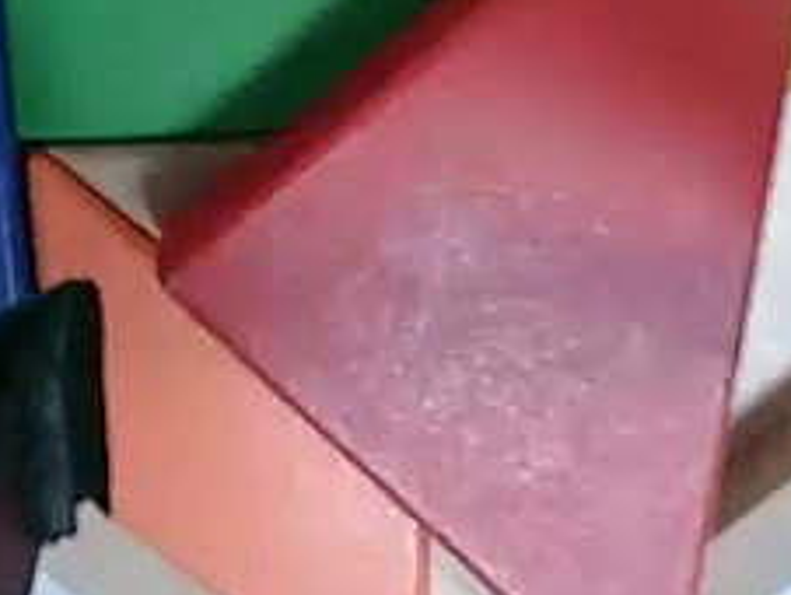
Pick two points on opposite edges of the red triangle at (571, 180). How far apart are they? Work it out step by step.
Real size ≈ 3.8 cm
Opposite edges: (293, 130), (762, 215)
Apparent size = √((762 - 293)² + (215 - 130)²) = 477 px
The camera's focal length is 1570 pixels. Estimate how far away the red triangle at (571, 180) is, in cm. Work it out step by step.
Distance = focal length · real size / apparent size = 1570 · 3.8 / 477 = 12.5 cm
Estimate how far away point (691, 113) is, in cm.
12.3
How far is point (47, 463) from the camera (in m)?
0.116
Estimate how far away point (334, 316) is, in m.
0.130
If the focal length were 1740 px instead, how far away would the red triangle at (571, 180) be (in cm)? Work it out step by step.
Distance = focal length · real size / apparent size = 1740 · 3.8 / 477 = 13.9 cm
